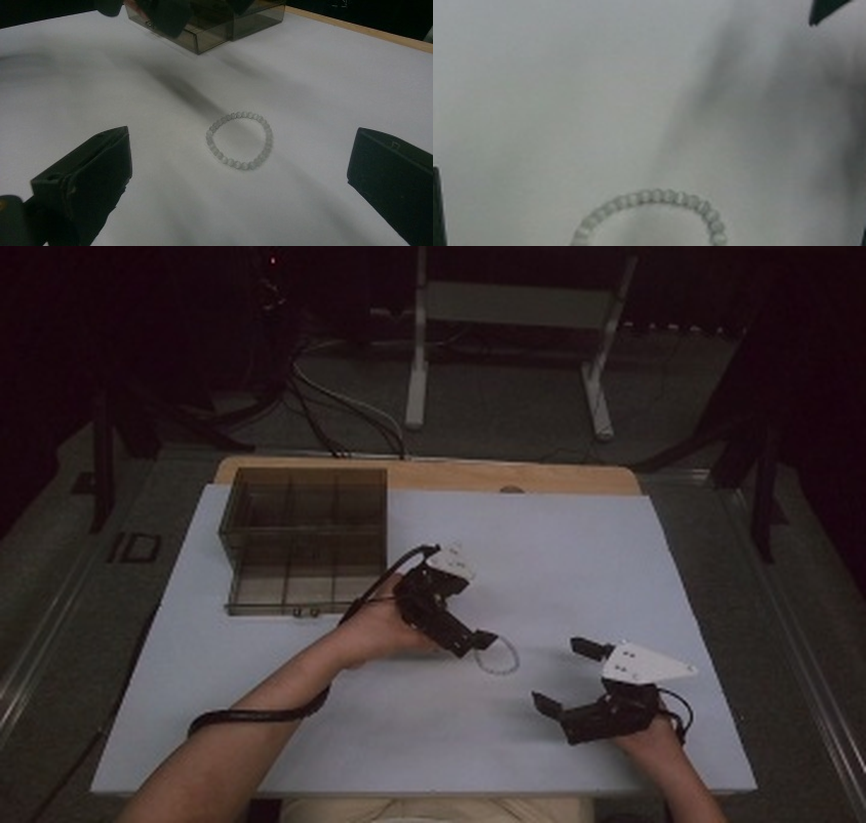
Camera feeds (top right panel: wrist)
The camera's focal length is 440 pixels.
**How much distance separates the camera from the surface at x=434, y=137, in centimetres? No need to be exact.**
About 20 cm.

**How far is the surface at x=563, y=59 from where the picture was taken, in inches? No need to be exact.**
About 10 in from the camera.

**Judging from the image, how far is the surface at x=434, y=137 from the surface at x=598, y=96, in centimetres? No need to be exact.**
My estimate is 9 cm.

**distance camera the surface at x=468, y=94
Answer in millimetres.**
Depth: 222 mm.

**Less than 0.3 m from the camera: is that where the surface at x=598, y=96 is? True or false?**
true

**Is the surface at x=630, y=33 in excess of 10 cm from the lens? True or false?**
true

